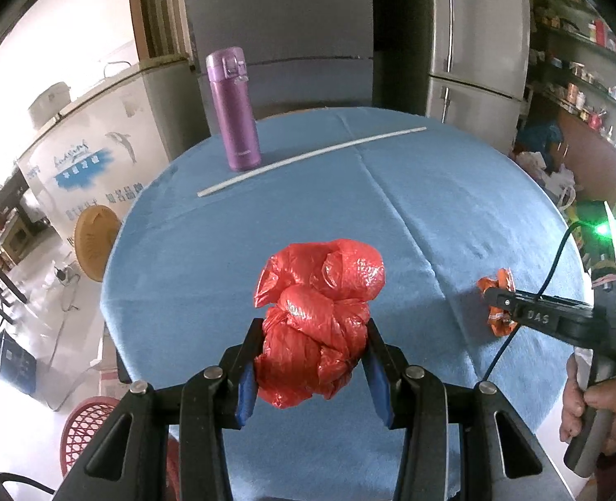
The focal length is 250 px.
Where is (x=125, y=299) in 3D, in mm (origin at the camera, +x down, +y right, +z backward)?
(59, -227, -251)

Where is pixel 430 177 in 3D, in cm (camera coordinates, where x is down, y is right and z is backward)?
(-12.7, 21.0, -38.9)

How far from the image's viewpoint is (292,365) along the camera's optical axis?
0.268 ft

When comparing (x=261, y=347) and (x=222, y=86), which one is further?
(x=222, y=86)

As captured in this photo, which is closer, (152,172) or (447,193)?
(447,193)

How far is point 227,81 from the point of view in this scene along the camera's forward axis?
31.3 centimetres

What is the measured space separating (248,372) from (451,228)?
31.8 cm

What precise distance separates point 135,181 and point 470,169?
47.50 inches

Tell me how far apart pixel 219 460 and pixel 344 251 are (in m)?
0.088

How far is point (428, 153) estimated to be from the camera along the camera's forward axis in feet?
1.500

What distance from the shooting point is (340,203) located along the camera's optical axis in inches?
13.61

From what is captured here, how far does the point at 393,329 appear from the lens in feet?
0.707

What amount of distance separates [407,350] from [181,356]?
211 mm

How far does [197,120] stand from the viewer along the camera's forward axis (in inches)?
44.48

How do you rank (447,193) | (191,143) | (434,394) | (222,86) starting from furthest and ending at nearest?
(191,143)
(447,193)
(222,86)
(434,394)

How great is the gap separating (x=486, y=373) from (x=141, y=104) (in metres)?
1.152

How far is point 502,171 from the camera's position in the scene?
1.385 ft

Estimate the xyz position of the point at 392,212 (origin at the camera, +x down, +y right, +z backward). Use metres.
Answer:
(-0.051, 0.114, -0.327)

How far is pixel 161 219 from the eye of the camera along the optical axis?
0.354 meters

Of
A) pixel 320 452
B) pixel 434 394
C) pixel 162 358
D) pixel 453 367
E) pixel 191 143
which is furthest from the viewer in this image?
pixel 191 143

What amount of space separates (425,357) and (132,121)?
1122mm

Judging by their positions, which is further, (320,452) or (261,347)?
(320,452)

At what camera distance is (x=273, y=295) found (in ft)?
0.348
